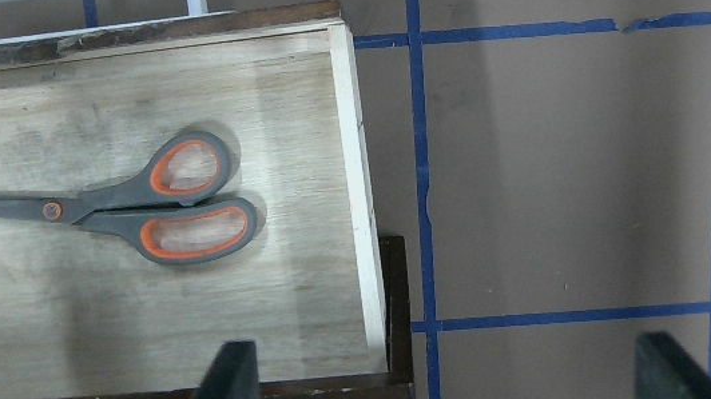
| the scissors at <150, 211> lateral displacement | 16.1 cm to the left |
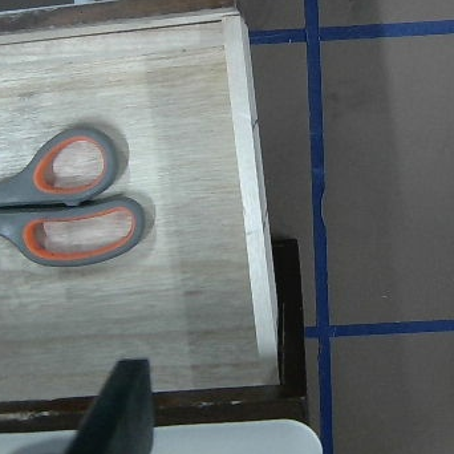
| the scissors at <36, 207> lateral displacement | 16.0 cm to the left |
